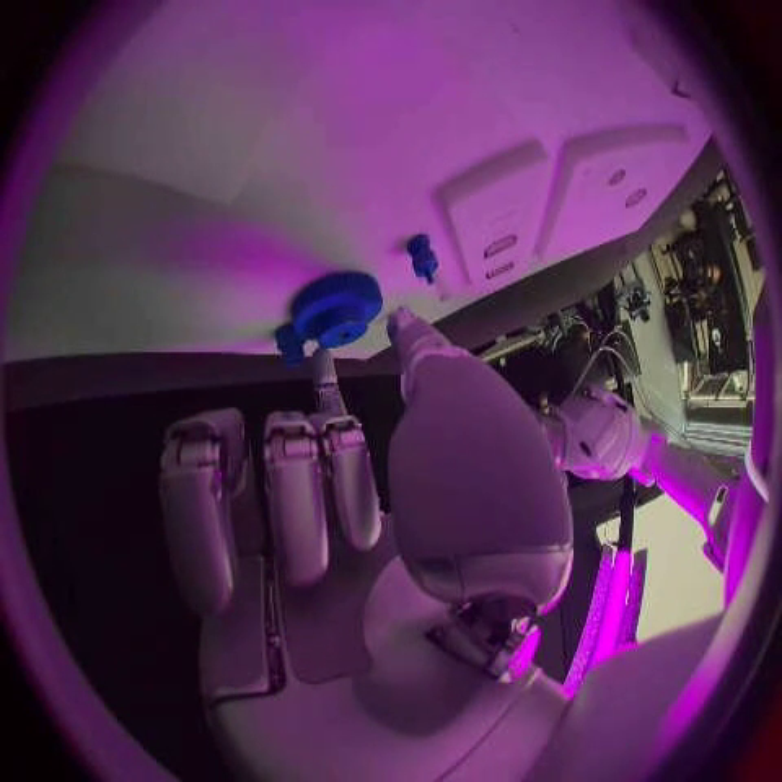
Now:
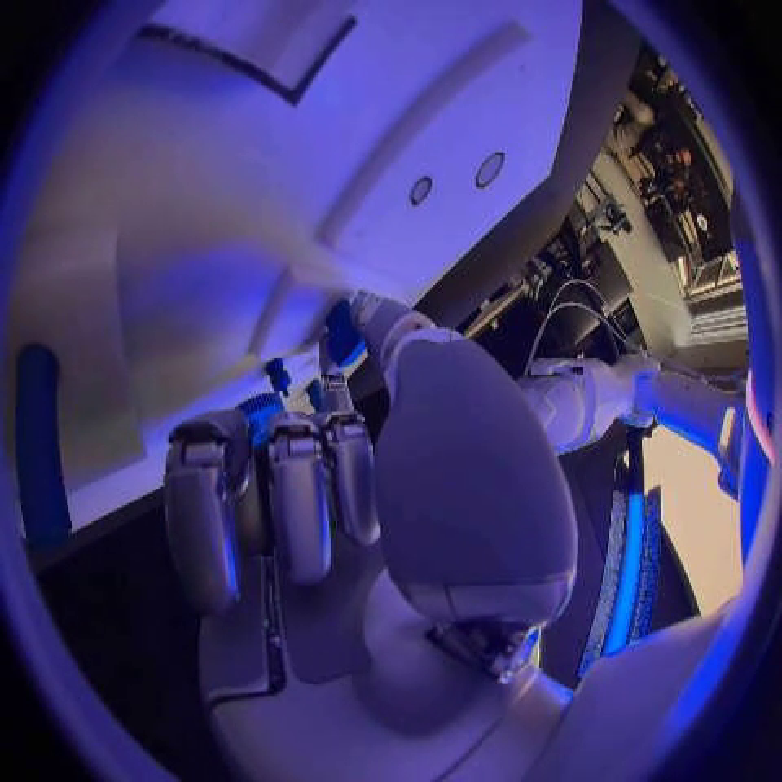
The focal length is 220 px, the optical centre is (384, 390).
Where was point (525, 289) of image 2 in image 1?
[541, 338]
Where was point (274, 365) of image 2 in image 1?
[425, 242]
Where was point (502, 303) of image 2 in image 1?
[514, 344]
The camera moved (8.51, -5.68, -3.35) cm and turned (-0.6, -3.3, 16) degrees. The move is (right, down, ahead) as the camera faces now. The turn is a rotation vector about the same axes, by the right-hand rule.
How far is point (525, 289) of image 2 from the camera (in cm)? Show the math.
In image 1: (541, 338)
Lens distortion: too large to triangulate
Depth by eye: about 124.1 cm
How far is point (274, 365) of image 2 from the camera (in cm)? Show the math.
In image 1: (425, 242)
Lens distortion: too large to triangulate
Depth by eye: about 14.0 cm
